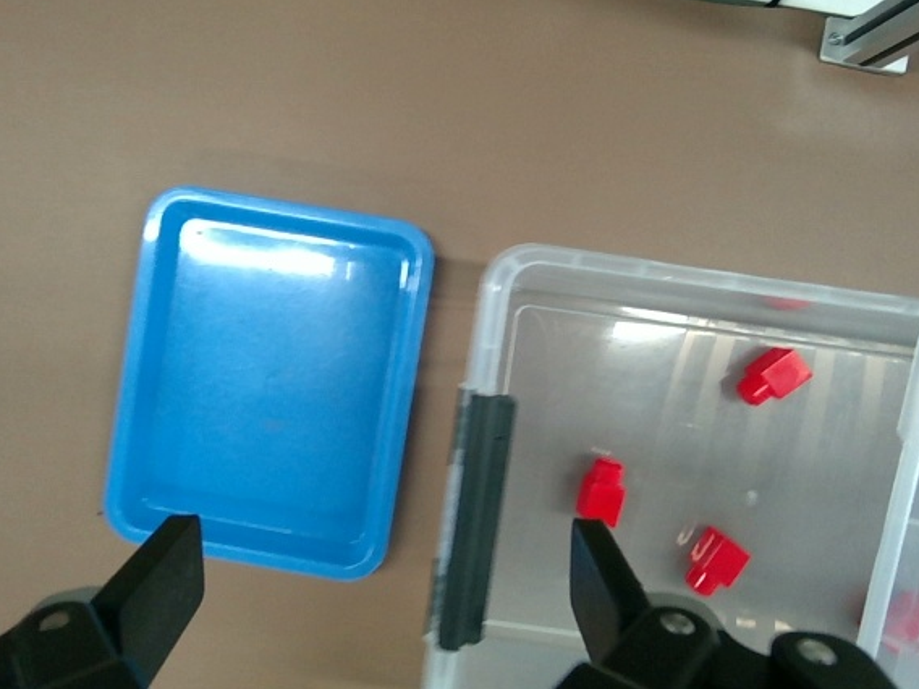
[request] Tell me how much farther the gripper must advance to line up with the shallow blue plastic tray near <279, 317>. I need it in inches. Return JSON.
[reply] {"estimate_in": 16.9}
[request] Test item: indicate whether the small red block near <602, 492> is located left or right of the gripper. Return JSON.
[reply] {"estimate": "right"}
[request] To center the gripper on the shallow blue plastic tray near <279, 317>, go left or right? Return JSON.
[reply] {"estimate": "left"}
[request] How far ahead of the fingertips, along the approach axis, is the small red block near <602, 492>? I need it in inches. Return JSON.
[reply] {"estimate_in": 15.0}
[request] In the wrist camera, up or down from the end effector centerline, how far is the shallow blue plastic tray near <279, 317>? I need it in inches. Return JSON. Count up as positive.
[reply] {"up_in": 1.0}
